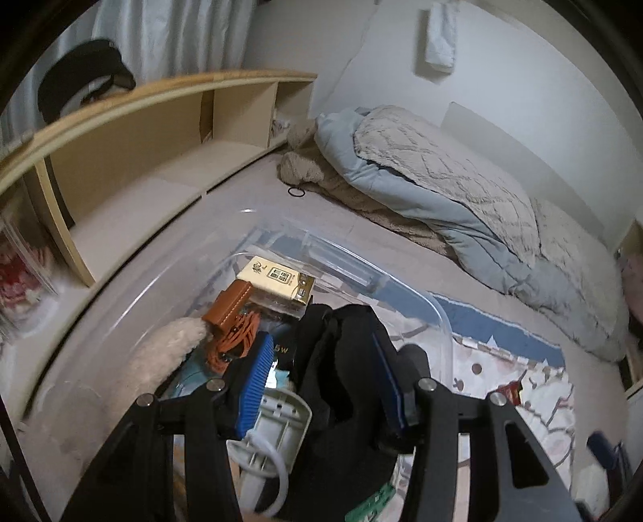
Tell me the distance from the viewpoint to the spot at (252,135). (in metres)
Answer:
0.734 metres
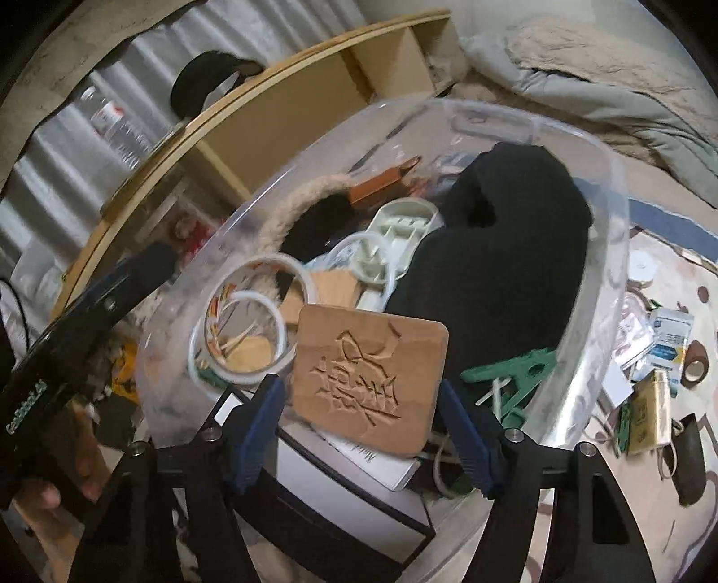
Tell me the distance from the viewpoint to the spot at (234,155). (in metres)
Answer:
0.586 metres
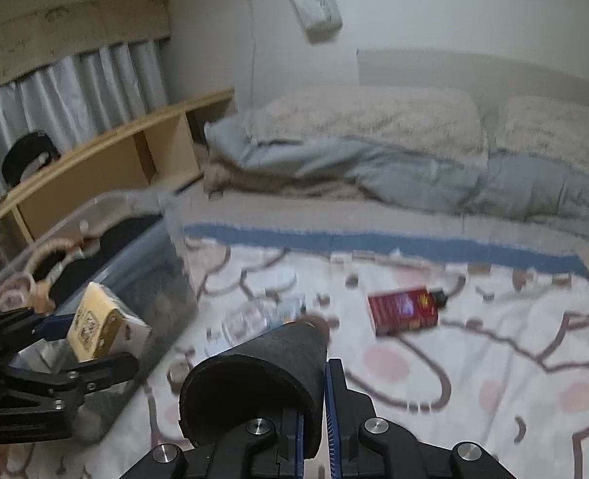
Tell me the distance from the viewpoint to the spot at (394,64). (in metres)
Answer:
0.953 metres
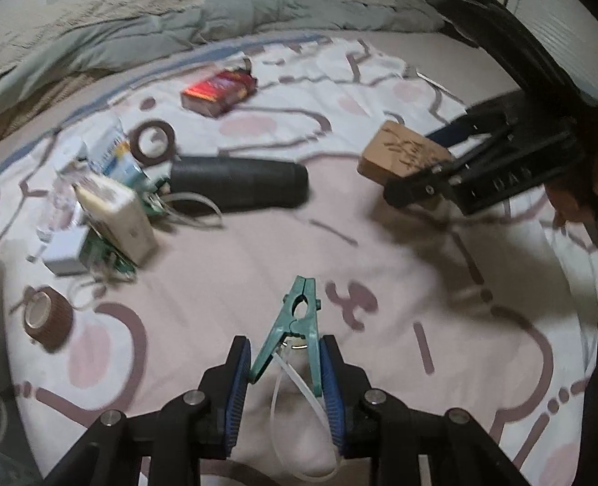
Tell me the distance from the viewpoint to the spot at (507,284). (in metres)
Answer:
0.194 metres
